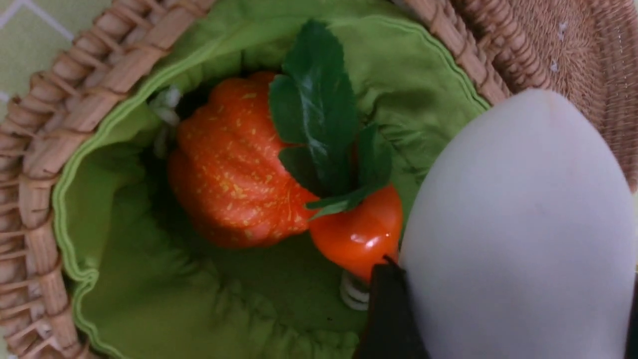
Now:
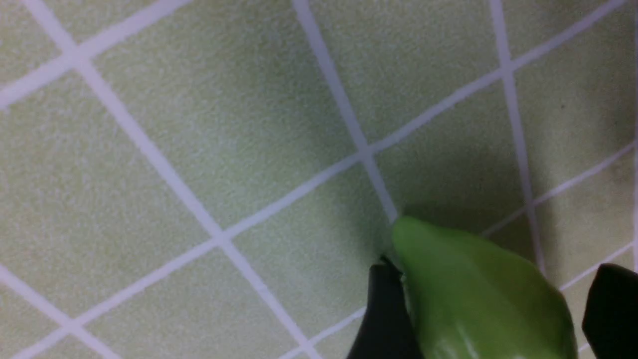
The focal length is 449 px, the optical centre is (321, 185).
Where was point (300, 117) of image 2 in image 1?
out of view
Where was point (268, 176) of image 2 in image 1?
out of view
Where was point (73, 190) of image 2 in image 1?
out of view
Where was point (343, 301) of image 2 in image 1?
out of view
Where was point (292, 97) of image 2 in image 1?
out of view
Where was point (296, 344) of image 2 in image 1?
out of view
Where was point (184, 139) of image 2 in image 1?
out of view
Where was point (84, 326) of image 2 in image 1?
out of view
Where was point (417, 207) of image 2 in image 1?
out of view
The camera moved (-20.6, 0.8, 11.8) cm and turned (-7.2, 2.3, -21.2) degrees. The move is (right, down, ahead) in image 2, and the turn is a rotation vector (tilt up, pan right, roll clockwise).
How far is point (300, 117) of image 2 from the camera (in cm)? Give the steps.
Same point in image 1: out of view, so can't triangulate
Depth by eye ≈ 9.2 cm
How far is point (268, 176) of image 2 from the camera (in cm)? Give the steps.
Same point in image 1: out of view, so can't triangulate
Depth by eye ≈ 9.6 cm
